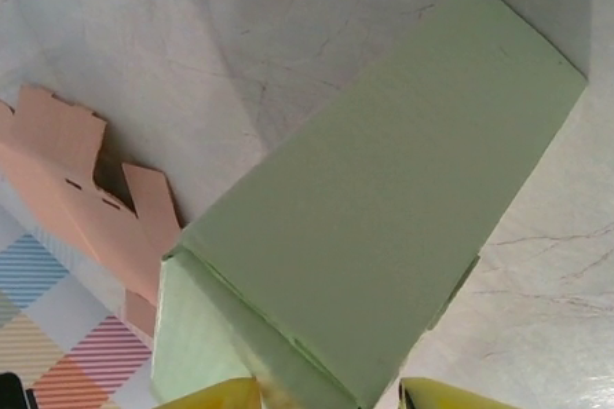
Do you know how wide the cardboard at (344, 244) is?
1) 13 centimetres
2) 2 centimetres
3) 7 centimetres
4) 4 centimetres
4)
